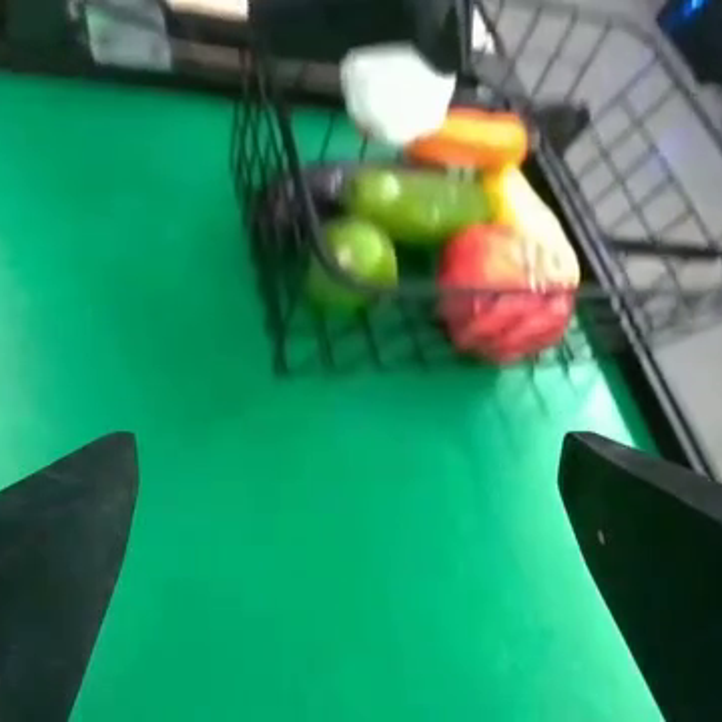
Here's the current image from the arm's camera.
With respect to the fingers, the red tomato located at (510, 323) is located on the right.
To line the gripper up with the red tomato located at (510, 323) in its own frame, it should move 10.1 cm to the right and 5.3 cm down.
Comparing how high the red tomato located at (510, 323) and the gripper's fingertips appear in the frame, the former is higher.
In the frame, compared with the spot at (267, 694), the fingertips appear higher.
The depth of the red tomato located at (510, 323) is 35.8 cm.
